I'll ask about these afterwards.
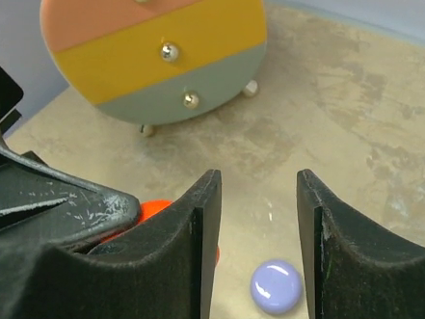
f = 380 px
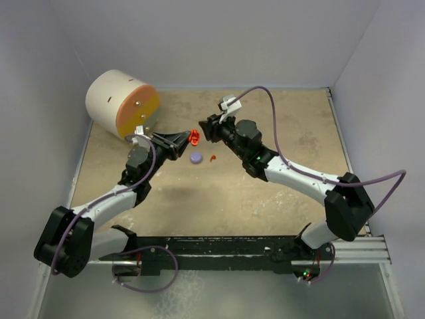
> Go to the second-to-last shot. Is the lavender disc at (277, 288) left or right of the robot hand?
right
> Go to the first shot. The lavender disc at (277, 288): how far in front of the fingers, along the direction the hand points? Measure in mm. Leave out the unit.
31
